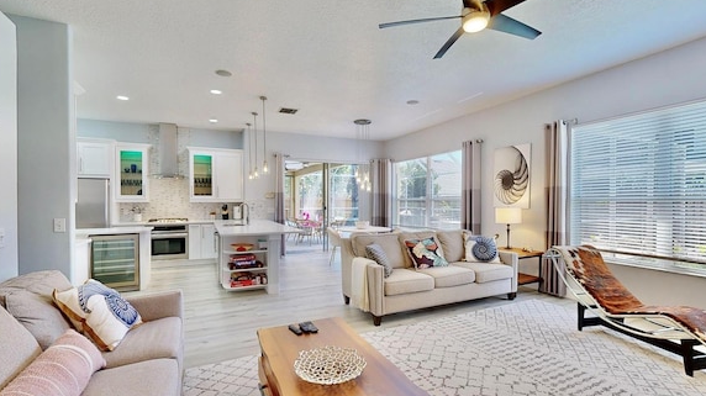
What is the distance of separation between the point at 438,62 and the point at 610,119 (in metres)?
2.28

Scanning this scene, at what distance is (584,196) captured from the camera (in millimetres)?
4394

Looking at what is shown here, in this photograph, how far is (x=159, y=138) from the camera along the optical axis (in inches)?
261

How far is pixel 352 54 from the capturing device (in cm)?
352

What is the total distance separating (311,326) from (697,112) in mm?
4382

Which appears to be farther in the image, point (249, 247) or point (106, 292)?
point (249, 247)

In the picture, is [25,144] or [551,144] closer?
[25,144]

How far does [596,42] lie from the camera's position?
3343 mm

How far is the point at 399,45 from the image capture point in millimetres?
3310

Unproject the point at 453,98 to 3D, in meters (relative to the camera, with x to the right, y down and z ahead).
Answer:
(1.56, -1.55, 5.07)

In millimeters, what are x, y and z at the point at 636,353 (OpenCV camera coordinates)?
(2468, 1358, 2830)

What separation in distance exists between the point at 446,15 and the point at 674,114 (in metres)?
2.86

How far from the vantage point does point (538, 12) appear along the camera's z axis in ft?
9.18

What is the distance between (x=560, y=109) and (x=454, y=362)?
3834mm

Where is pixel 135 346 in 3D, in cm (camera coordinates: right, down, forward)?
(-127, 86, 183)

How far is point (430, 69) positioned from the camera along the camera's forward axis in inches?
156

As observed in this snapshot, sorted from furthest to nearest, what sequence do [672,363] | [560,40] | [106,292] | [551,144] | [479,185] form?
[479,185], [551,144], [560,40], [672,363], [106,292]

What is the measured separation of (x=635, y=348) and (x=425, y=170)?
194 inches

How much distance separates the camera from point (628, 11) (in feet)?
9.20

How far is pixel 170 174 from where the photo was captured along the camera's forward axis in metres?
6.61

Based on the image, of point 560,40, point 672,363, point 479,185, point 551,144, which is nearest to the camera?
point 672,363

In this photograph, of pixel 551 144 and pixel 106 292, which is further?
pixel 551 144

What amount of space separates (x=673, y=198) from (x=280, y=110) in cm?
540
